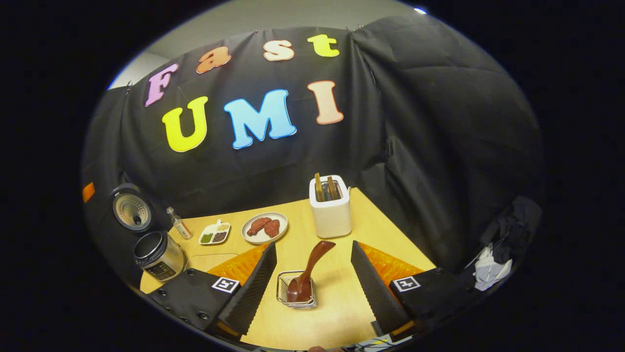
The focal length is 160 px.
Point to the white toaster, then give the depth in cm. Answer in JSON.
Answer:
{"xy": [331, 205], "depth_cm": 45.7}

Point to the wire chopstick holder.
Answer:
(297, 289)

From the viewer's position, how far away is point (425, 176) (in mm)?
734

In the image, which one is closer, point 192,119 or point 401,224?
point 192,119

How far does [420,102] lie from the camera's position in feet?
1.874

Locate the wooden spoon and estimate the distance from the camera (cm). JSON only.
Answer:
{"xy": [307, 274], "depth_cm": 26.6}

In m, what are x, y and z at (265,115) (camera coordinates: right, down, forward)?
(-0.269, -0.399, 0.769)

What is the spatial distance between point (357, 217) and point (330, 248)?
0.346 meters

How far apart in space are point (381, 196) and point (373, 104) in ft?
2.358

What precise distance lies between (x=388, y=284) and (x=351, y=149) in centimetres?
98.5

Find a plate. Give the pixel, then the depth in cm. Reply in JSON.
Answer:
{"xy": [250, 238], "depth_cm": 55.2}

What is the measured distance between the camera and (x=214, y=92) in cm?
61.4

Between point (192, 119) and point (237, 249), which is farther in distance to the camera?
point (192, 119)

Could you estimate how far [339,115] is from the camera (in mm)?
889

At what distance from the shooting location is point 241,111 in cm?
71.7

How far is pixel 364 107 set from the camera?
0.888 meters

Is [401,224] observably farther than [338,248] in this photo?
Yes

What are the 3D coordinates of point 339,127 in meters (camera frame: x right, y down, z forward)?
(0.155, -0.363, 0.918)

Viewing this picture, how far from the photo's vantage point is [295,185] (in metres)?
0.965

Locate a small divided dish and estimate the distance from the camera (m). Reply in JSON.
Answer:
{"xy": [215, 233], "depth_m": 0.591}

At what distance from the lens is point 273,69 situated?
67.9 cm

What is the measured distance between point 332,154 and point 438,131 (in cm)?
65.7
